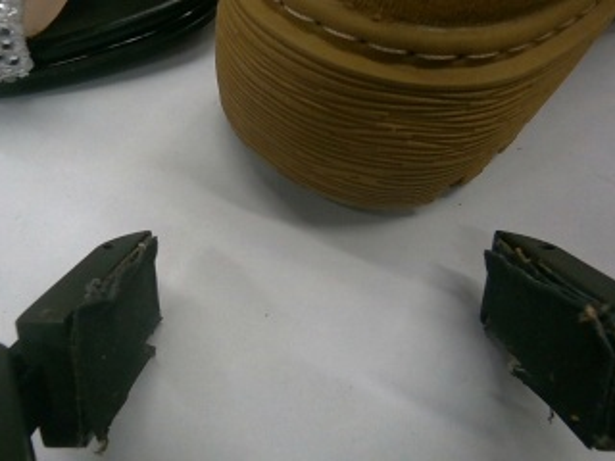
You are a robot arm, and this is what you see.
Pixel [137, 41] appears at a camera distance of 13.8 cm.
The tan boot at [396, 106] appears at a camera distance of 7.9 cm.
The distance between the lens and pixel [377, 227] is 11.7 cm.
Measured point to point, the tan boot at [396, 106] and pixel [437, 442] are 7.2 cm apart.
